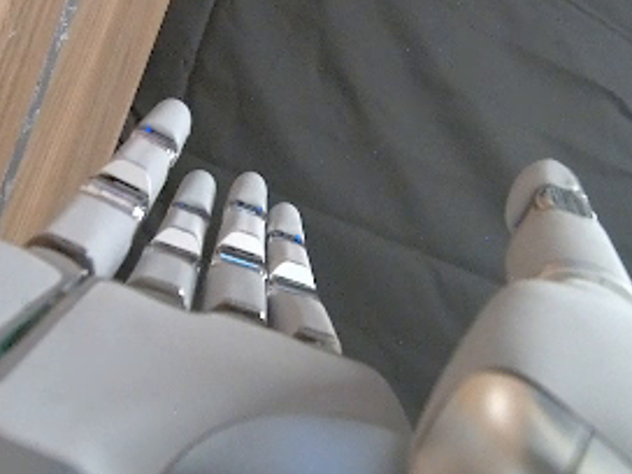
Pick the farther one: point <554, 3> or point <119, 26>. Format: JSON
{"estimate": "point <554, 3>"}
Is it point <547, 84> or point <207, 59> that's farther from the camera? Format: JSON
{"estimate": "point <547, 84>"}
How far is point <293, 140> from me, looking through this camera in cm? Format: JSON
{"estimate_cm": 65.0}
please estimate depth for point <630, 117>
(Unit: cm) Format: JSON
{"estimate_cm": 74.5}
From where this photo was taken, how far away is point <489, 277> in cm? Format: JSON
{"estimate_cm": 72.9}
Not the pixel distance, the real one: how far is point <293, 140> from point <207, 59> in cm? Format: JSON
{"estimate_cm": 14.1}
